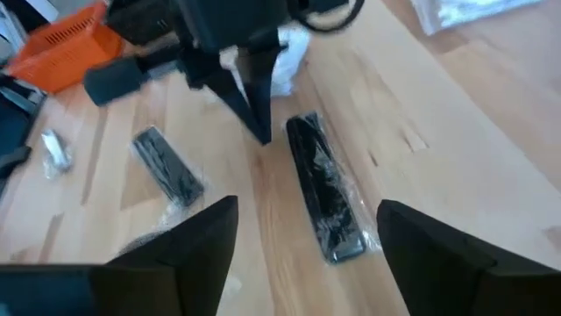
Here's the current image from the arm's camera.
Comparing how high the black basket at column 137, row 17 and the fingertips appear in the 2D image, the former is higher.
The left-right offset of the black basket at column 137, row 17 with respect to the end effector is 0.213 metres left.
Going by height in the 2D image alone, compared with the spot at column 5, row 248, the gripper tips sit higher.
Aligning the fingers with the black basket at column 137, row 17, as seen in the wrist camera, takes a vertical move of 0.102 metres up.
